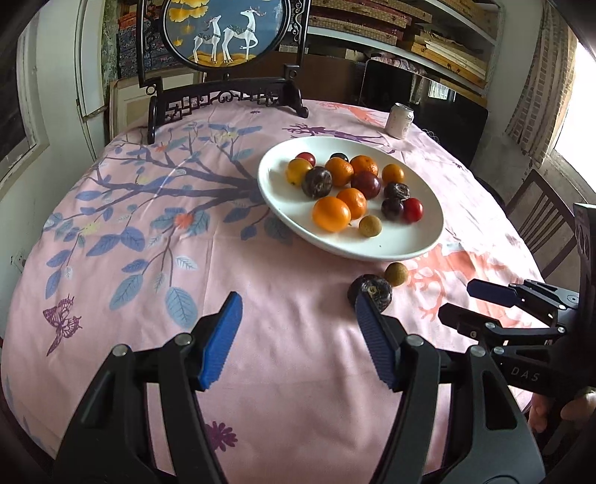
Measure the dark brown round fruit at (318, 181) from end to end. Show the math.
Actual size: about 3.9 cm
Edges: (311, 198), (324, 168)
Size in the image = sqrt((324 - 311)^2 + (198 - 168)^2) = 33 px
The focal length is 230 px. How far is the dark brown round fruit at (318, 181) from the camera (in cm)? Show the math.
Distance from the camera = focal length * actual size / size in the image = 230 * 3.9 / 33 = 27.2 cm
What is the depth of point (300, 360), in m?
0.162
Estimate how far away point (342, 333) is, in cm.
18.2
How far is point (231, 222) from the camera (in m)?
0.250
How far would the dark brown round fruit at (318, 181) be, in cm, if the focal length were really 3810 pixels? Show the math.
Distance from the camera = focal length * actual size / size in the image = 3810 * 3.9 / 33 = 450.3 cm
